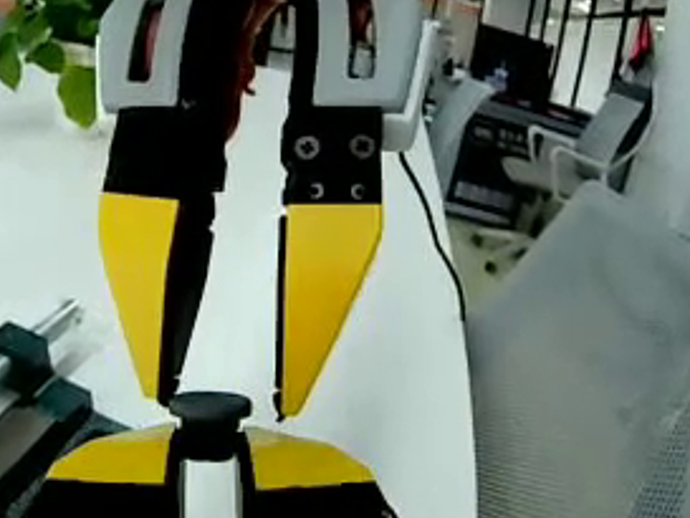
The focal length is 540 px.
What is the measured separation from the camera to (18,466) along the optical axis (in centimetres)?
18.4

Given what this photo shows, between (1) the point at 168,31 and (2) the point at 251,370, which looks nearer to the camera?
(1) the point at 168,31

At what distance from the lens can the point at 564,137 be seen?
295.1 centimetres

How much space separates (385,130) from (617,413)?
0.248 metres

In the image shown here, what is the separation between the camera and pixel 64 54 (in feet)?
1.999

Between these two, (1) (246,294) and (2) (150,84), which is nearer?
(2) (150,84)

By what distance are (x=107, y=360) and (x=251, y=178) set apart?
419 mm

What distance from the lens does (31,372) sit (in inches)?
8.77

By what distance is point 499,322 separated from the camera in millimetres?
419

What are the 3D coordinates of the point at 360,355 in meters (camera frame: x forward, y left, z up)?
(0.385, -0.013, -0.069)

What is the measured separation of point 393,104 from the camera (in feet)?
0.385

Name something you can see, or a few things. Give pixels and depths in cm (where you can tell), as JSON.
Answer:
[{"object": "stopper", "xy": [208, 418], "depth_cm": 11.5}, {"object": "grey mesh chair", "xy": [660, 445]}]

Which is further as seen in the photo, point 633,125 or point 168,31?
point 633,125

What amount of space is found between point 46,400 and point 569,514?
10.85 inches

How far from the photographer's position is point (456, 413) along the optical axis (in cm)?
35.0

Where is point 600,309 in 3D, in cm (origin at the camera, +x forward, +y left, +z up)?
(33.2, -17.4, -3.7)

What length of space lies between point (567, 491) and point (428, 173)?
0.720m

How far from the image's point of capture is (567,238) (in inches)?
15.69
